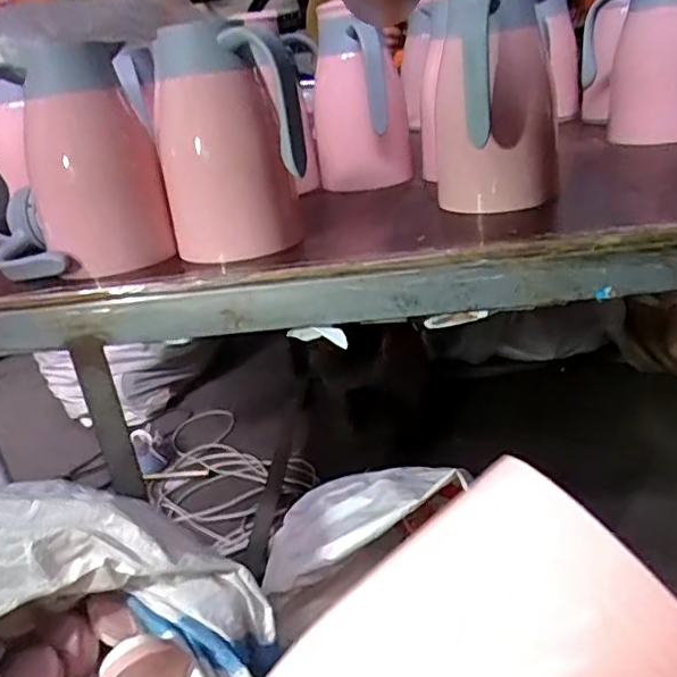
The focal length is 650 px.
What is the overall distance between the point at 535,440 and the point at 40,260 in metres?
1.22

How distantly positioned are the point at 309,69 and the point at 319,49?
0.10 m

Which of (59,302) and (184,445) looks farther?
(184,445)

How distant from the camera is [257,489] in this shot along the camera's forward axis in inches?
57.83

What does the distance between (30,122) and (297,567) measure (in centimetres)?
63.0

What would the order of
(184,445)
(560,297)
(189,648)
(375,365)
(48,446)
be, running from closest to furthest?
(560,297) → (189,648) → (375,365) → (184,445) → (48,446)

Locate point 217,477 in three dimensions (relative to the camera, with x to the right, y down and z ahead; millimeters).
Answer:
(-286, 330, 1557)

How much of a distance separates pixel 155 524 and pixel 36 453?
4.941ft

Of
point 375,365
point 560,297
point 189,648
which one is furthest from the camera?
point 375,365

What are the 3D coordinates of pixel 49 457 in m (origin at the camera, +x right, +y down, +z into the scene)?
(-0.883, 0.363, 2.013)

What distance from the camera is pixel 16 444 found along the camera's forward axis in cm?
196.5

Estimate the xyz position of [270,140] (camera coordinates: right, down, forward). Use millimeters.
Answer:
(-71, -207, 685)

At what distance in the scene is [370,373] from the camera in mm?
1538

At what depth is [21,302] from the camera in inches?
25.59

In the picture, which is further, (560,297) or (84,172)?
(84,172)

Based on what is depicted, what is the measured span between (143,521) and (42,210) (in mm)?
347

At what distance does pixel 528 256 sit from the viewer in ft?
1.97

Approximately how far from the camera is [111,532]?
2.123 feet

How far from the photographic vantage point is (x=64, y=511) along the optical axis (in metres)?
0.64

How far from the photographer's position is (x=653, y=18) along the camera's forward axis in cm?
86.9

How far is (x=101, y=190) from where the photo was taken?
0.70 m

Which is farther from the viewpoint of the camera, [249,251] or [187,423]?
[187,423]

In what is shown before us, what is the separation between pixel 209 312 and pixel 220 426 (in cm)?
117.5
